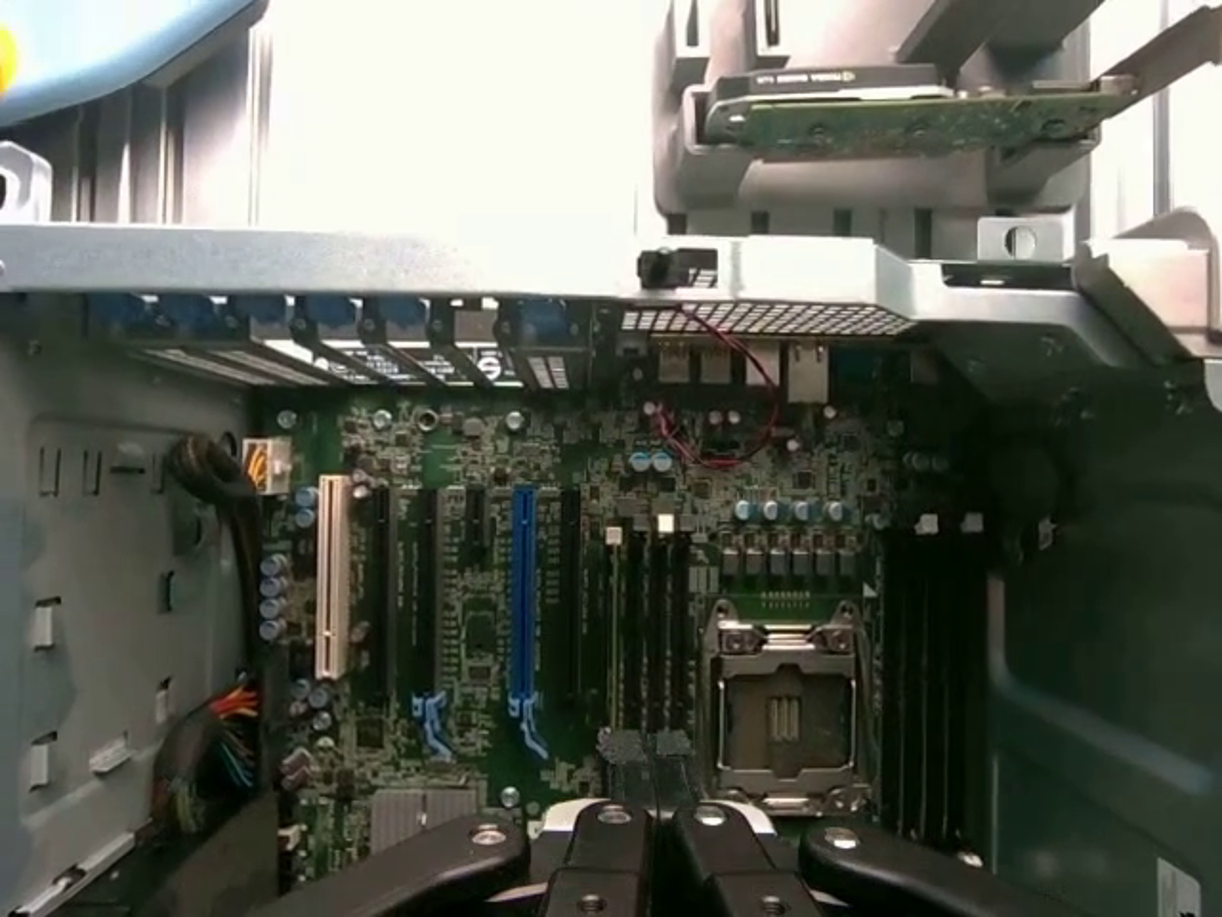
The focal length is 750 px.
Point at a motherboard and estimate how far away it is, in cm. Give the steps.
Location: (524, 606)
Endpoints: (264, 638), (880, 603)
Span in the image = sqrt((880 - 264)**2 + (638 - 603)**2) = 617 px
Physical span ~ 27.1 cm
Distance from the camera = focal length * physical span / span in the image = 750 * 27.1 / 617 = 32.9 cm
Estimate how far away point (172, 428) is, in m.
0.273
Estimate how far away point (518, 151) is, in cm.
35.1
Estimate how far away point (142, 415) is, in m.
0.253
